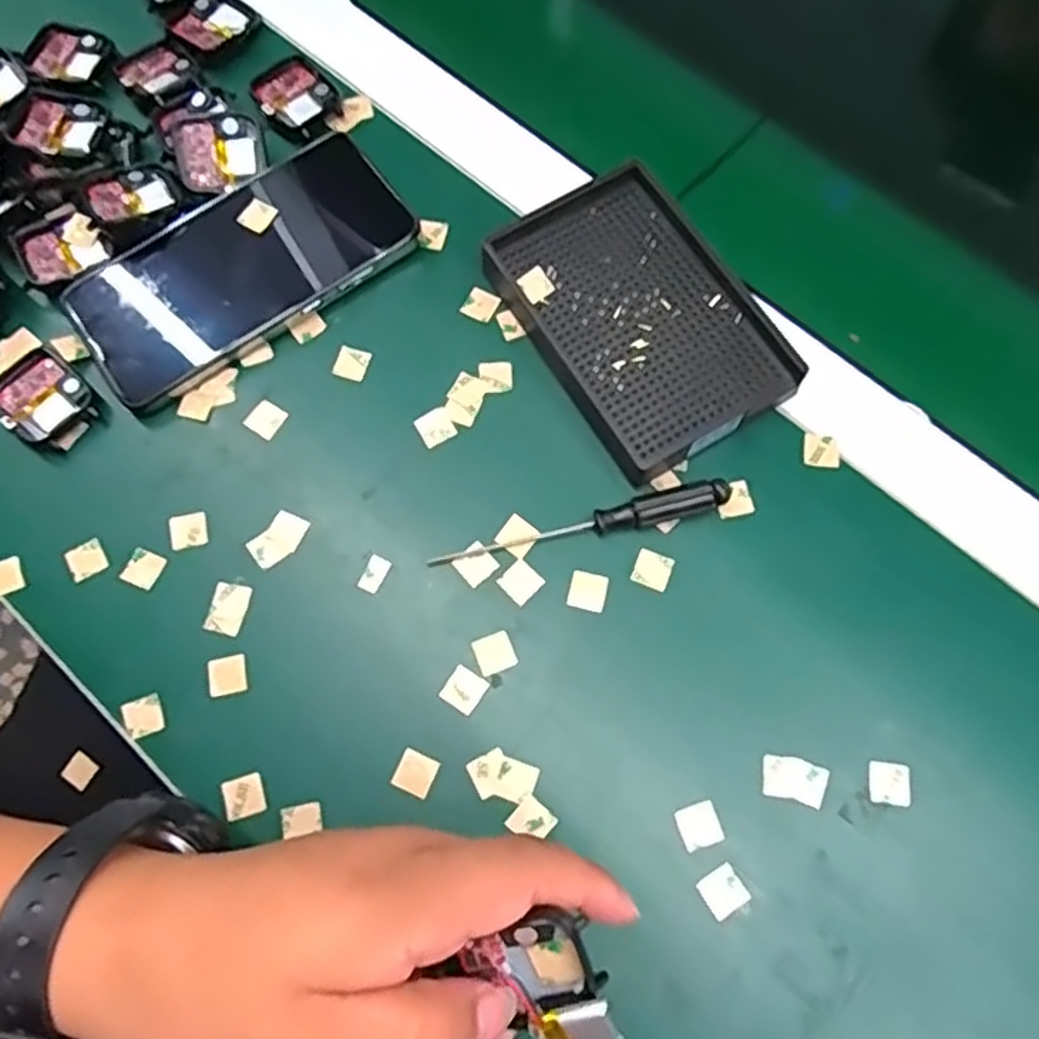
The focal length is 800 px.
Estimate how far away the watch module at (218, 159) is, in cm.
40.5
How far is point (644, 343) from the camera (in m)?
0.365
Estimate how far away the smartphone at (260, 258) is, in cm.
39.1
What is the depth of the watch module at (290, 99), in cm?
42.2
